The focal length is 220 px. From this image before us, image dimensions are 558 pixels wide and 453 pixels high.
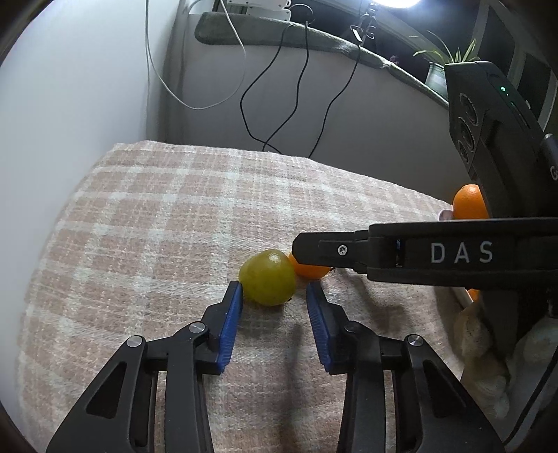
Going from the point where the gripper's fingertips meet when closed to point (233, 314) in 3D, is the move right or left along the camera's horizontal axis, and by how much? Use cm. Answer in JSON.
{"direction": "left", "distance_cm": 1.9}

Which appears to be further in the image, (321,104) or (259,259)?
(321,104)

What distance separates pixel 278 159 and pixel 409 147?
52.5 centimetres

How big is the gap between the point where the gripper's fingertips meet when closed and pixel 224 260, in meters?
0.038

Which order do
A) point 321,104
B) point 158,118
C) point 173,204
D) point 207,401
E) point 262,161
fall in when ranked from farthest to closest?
1. point 321,104
2. point 158,118
3. point 262,161
4. point 173,204
5. point 207,401

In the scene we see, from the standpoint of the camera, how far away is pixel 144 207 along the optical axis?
0.489 feet

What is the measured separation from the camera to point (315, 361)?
0.110 meters

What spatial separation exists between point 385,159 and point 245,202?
552 mm

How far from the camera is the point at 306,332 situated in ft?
0.399

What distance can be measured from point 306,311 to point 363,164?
0.555m

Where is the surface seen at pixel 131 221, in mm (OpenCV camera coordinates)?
(-110, -8, 138)

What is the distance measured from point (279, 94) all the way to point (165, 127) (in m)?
0.277

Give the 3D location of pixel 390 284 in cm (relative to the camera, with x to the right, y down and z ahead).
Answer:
(9.7, 4.4, 15.9)

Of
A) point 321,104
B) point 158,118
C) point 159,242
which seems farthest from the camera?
point 321,104

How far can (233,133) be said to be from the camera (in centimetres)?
46.0

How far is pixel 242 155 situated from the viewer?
22.2 cm

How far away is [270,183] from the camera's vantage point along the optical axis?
205 millimetres

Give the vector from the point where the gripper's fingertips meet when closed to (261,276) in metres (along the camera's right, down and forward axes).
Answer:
(-0.007, -0.011, -0.019)

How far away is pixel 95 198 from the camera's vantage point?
14.0 cm

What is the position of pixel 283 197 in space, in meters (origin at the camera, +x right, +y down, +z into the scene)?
(0.008, -0.032, 0.196)

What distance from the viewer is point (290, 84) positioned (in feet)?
1.245

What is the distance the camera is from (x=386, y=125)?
1.547 ft

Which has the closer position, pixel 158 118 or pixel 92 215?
pixel 92 215

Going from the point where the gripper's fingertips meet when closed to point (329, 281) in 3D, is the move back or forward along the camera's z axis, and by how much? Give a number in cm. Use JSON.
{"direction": "forward", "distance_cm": 1.9}

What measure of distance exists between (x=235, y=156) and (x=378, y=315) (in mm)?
203

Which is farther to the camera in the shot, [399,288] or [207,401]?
[399,288]

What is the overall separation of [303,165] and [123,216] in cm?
19.5
